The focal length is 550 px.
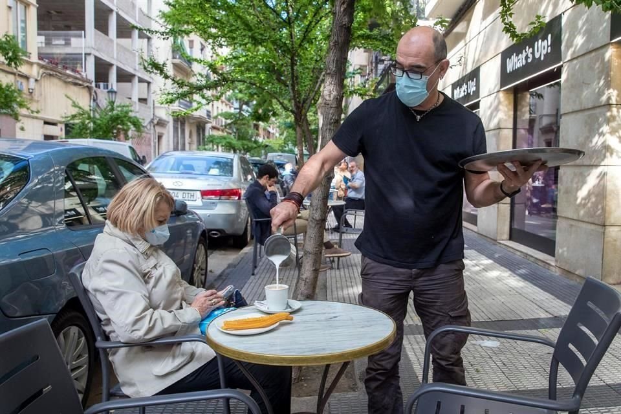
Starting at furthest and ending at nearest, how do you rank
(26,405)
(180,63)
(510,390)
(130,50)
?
(180,63)
(130,50)
(510,390)
(26,405)

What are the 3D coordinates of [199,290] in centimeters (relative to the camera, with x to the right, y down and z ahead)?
(-64, 48, 318)

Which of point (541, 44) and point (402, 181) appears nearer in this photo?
point (402, 181)

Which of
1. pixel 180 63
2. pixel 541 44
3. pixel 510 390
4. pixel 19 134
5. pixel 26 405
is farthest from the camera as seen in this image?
pixel 180 63

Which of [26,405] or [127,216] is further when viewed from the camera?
[127,216]

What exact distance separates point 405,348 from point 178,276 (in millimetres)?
2264

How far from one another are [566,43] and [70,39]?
2735 cm

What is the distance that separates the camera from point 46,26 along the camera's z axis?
31.3m

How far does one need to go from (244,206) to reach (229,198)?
0.56 m

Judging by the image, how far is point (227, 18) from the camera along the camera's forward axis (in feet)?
32.5

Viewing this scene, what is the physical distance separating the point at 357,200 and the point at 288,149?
62465 mm

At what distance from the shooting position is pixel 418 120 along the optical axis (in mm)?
2719

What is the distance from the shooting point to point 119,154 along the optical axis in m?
5.04

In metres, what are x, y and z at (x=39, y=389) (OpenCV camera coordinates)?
(-0.79, 0.53, 1.61)

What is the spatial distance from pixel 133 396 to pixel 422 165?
172 centimetres

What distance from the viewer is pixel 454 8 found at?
13.5 meters

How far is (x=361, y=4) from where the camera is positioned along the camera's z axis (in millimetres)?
7414

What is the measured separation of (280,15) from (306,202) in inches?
234

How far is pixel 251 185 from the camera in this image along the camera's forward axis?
764 cm

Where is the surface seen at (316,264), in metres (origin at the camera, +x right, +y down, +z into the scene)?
(0.04, 0.42, 4.04)

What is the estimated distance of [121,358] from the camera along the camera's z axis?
2.56 m

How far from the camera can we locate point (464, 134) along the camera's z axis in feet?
8.76

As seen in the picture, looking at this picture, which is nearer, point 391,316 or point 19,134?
point 391,316
